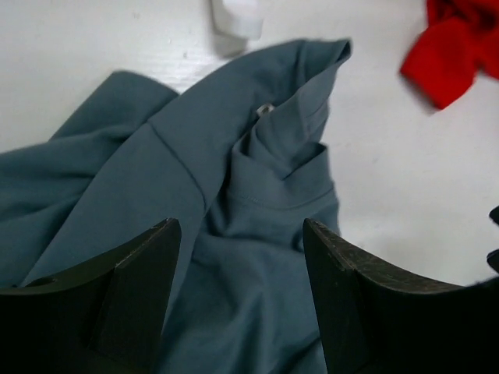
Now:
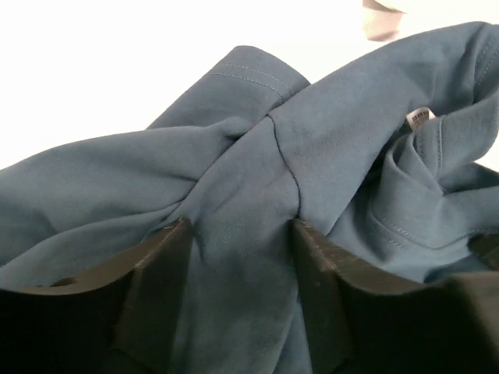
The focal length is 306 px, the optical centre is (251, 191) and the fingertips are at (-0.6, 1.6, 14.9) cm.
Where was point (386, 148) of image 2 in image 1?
[240, 137]
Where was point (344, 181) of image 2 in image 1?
[214, 166]
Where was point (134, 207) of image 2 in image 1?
[38, 204]
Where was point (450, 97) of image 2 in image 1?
[289, 93]
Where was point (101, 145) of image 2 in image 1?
[6, 161]
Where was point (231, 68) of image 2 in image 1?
[110, 89]
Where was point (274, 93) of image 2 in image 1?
[146, 104]
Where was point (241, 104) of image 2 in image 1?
[121, 115]
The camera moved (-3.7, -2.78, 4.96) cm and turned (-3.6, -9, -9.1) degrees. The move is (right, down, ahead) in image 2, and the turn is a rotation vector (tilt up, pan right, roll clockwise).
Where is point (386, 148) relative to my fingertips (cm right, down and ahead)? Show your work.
Match in image 1: (240, 137)
Lens distortion: small
With the camera's turn undone = (240, 137) rotated by (3.6, 9, 9.1) degrees = (299, 119)
Shift in x = 299 − 386 = -87 px
Pixels from centre = 299 − 251 = 48 px
Depth = (focal length × move right − pixels from centre × move ahead) ÷ shift = (306 × (-3.7) − 48 × 4.96) ÷ (-87) = (-1132.2 − 238.08) ÷ (-87) = -1370.28 ÷ (-87) = 15.8 cm
Right of the camera = (x − centre x) × depth ÷ focal length = (386 − 251) × 15.8 ÷ 306 = 7.0 cm
Down from the camera = (y − centre y) × depth ÷ focal length = (148 − 191) × 15.8 ÷ 306 = -2.2 cm
Offset = (right, down, depth) − fingertips = (7.0, -2.2, 15.8) − (-0.6, 1.6, 14.9) = (7.6, -3.8, 0.9) cm
Between the fingers? no
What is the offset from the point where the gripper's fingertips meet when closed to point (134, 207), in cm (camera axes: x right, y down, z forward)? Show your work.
Match in image 1: (38, 204)
Lens distortion: small
With the camera's turn undone = (38, 204) rotated by (3.6, 9, 9.1) degrees = (104, 157)
Shift in y = 157 − 207 = -50 px
Pixels from centre = 157 − 191 = -34 px
Depth = (focal length × move down − pixels from centre × move ahead) ÷ shift = (306 × (-2.78) − (-34) × 4.96) ÷ (-50) = (-850.68 − (-168.64)) ÷ (-50) = -682.04 ÷ (-50) = 13.6 cm
Right of the camera = (x − centre x) × depth ÷ focal length = (134 − 251) × 13.6 ÷ 306 = -5.2 cm
Down from the camera = (y − centre y) × depth ÷ focal length = (207 − 191) × 13.6 ÷ 306 = 0.7 cm
Offset = (right, down, depth) − fingertips = (-5.2, 0.7, 13.6) − (-0.6, 1.6, 14.9) = (-4.6, -0.9, -1.3) cm
Between the fingers? maybe
